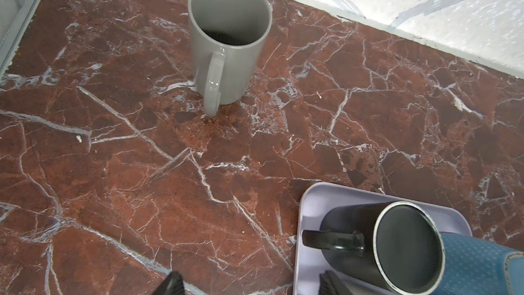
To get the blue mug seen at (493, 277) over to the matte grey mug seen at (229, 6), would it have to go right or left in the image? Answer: left
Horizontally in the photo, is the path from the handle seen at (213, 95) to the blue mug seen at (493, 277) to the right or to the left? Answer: right
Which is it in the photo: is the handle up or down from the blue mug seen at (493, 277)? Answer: up
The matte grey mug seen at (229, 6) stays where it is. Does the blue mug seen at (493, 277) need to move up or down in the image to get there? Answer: up
